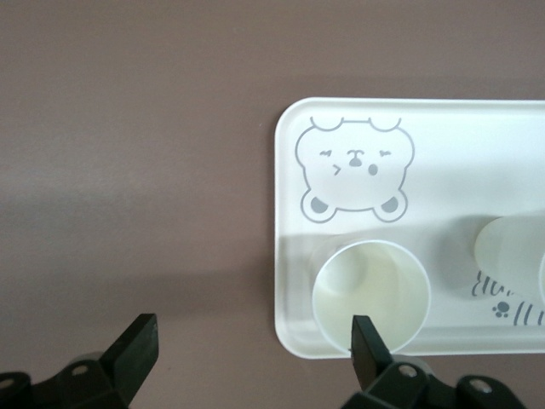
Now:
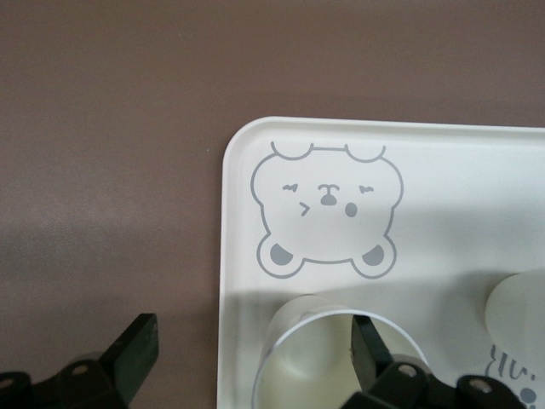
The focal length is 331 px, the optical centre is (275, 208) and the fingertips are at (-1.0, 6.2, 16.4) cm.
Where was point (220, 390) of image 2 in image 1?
[276, 305]
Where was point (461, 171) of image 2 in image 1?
[461, 137]
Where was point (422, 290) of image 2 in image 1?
[427, 230]
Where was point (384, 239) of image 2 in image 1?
[398, 192]
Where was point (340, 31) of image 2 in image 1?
[366, 22]
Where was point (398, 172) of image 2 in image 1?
[410, 139]
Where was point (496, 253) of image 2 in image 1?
[485, 202]
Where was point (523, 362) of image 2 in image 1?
[501, 282]
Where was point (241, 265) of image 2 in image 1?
[288, 214]
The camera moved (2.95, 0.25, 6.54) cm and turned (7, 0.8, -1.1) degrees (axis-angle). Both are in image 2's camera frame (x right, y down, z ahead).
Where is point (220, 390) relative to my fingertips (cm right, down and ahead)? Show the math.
In image 1: (276, 305)
Lens distortion: small
Without the rotation = (276, 305) rotated by (-7, -0.8, 1.1) degrees = (269, 351)
Shift in x = 269 − 220 = 49 px
Pixels from centre = 269 − 275 = -6 px
Depth = (focal length × move right − pixels from centre × move ahead) / shift = (331 × 2.95 − (-6) × 6.54) / 49 = (976.45 − (-39.24)) / 49 = 1015.69 / 49 = 20.7 cm
Right of the camera ≈ -3.5 cm
Down from the camera ≈ 11.5 cm
From the fingertips = (right, down, depth) − fingertips = (-3.5, 11.5, 20.7) − (-1.0, 6.2, 16.4) = (-2.5, 5.3, 4.3) cm
Between the fingers? no
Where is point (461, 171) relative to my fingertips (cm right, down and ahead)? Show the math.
In image 1: (461, 137)
Lens distortion: small
Without the rotation = (461, 137) rotated by (-7, -0.8, 1.1) degrees = (453, 182)
Shift in y = 182 − 171 = 11 px
Pixels from centre = 182 − 208 = -26 px
Depth = (focal length × move down − pixels from centre × move ahead) / shift = (331 × 0.25 − (-26) × 6.54) / 11 = (82.75 − (-170.04)) / 11 = 252.79 / 11 = 23.0 cm
Right of the camera ≈ 13.1 cm
Down from the camera ≈ -2.6 cm
From the fingertips = (right, down, depth) − fingertips = (13.1, -2.6, 23.0) − (-1.0, 6.2, 16.4) = (14.1, -8.8, 6.6) cm
Between the fingers? no
